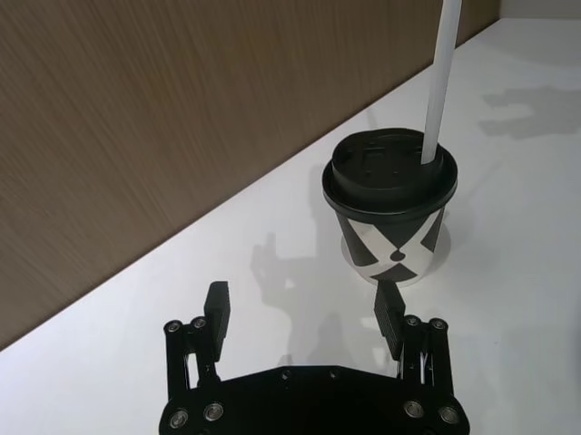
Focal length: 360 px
- Quick one: is the cup at (388, 198) under 2 inches wide?
[A] Yes
[B] No
- B
- Range to the cup at (388, 198)?
[A] 8.6 inches
[B] 4.0 inches
- A
- How distant is the cup at (388, 198) from the straw at (448, 36)?
[A] 3.6 inches
[B] 1.7 inches
- A
